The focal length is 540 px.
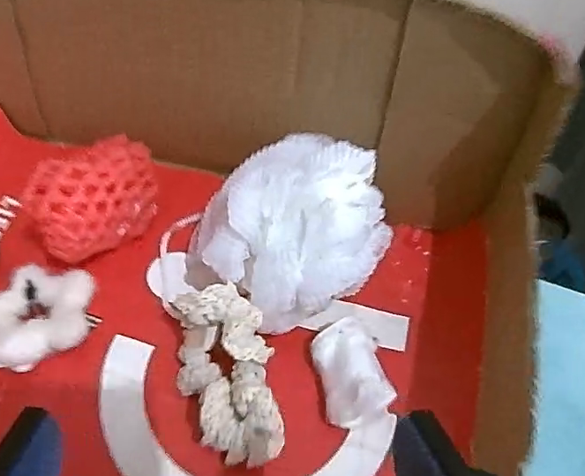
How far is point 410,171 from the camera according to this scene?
0.286 meters

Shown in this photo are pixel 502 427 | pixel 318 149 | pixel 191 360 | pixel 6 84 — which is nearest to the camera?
pixel 502 427

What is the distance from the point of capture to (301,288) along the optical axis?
0.232 m

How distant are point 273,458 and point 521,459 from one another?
0.109 m

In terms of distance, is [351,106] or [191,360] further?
[351,106]

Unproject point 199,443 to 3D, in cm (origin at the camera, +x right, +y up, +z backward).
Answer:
(-3.9, -8.9, -22.1)

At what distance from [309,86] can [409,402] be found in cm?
16.0

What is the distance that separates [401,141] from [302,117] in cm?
5.3

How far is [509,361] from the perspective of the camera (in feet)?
0.654

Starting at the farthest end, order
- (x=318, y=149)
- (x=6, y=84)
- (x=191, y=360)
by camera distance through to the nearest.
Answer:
(x=6, y=84), (x=318, y=149), (x=191, y=360)

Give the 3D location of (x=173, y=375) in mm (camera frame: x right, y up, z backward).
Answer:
(-54, -63, -240)

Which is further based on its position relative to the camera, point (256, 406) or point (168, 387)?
point (168, 387)

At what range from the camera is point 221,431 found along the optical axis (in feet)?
0.677

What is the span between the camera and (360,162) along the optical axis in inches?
9.30

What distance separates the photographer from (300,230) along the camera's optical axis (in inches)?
9.08

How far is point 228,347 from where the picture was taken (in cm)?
22.0

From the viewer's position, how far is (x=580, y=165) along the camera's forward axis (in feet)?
3.337

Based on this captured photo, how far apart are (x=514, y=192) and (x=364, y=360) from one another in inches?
4.26

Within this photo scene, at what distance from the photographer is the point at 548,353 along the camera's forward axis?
27.6cm

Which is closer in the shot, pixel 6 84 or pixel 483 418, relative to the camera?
pixel 483 418

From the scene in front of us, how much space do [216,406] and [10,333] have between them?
101 millimetres

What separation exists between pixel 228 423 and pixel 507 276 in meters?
0.136

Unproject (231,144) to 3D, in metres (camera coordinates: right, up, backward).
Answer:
(-0.034, 0.053, -0.305)
